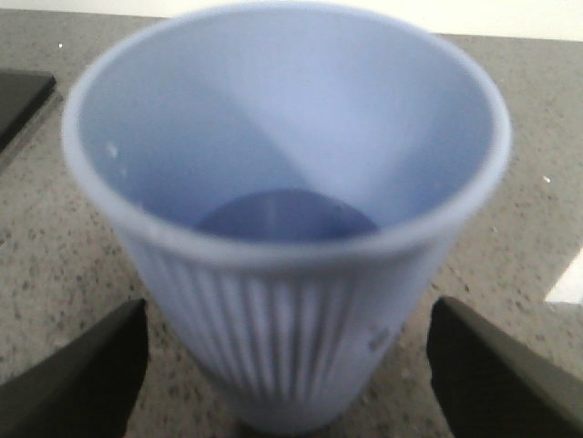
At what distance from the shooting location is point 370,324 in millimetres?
82

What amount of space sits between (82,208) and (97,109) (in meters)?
0.147

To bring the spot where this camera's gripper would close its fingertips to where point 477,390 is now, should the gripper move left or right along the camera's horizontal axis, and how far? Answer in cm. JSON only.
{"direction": "right", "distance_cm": 3.5}

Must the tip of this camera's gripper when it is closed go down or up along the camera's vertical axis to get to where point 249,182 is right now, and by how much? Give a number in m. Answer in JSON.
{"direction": "up", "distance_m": 0.040}

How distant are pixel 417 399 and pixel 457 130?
0.101m

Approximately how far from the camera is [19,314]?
0.177 meters

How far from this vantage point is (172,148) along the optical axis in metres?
0.113

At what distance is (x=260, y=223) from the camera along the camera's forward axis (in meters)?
0.145

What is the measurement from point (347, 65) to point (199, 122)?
42 mm

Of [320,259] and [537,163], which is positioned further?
[537,163]

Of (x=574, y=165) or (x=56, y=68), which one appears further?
(x=56, y=68)

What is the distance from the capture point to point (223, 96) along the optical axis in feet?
0.393

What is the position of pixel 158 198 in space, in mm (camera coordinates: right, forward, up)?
(-32, 112, 2)

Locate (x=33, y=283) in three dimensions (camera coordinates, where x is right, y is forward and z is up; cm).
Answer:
(-10.6, 18.7, -3.1)

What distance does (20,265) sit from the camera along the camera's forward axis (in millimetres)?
194

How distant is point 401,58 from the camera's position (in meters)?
0.110

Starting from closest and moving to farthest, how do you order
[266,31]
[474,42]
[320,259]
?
[320,259]
[266,31]
[474,42]

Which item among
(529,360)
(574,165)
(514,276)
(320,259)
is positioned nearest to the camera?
(320,259)

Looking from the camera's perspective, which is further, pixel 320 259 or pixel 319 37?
pixel 319 37

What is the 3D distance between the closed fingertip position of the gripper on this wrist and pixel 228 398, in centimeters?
2.8

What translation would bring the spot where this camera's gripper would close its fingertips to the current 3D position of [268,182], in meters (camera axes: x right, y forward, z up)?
(-0.010, 0.028, 0.040)

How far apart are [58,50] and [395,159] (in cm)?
30.1

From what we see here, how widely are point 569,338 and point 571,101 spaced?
7.31 inches

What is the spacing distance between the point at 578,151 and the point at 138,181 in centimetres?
25.4

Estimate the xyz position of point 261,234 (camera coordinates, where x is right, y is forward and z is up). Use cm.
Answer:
(-0.9, 14.4, -0.9)

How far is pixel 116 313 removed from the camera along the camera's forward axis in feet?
0.337

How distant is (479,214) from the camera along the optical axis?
220 mm
